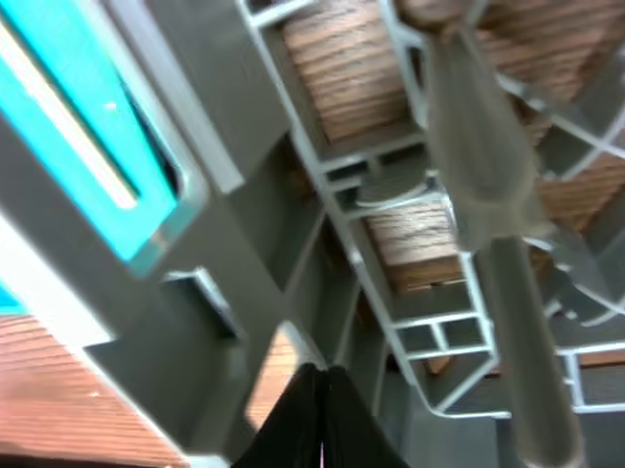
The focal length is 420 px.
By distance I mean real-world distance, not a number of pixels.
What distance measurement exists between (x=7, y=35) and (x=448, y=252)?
6.77 inches

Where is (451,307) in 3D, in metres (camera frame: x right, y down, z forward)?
(0.053, 0.028, 0.159)

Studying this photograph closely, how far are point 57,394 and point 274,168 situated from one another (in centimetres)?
26.1

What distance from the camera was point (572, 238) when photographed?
13.9cm

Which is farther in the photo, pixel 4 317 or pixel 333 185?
pixel 4 317

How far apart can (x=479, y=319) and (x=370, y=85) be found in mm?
96

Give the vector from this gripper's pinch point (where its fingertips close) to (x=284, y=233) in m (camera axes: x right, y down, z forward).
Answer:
(-0.011, -0.035, 0.043)

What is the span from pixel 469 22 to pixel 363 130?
0.042 meters

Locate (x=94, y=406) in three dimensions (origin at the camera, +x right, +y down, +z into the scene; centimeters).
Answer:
(-15.0, 11.9, 29.2)

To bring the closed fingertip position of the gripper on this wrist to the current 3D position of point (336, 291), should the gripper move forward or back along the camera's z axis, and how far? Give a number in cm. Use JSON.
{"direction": "forward", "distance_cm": 5.9}

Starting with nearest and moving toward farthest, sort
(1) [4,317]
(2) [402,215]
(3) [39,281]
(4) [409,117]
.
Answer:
(3) [39,281]
(4) [409,117]
(2) [402,215]
(1) [4,317]

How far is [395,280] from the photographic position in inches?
6.64

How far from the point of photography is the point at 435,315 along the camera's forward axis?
0.159m

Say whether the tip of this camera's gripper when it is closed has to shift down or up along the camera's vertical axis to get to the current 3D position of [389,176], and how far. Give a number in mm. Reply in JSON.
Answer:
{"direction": "up", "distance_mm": 52}

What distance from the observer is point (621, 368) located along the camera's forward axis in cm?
16.9

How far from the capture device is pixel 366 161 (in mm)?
133

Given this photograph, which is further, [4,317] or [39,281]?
[4,317]

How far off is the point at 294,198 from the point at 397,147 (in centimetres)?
4.0

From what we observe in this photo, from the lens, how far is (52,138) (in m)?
0.166

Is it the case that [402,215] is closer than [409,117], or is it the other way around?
[409,117]

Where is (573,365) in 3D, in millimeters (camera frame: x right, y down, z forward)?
(102, 51, 161)

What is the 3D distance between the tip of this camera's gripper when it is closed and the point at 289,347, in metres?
0.120

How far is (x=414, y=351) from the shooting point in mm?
167

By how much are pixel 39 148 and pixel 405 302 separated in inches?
6.21

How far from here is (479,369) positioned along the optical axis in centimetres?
16.7

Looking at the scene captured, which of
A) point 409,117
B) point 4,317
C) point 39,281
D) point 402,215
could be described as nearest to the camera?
point 39,281

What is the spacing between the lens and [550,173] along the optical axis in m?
0.120
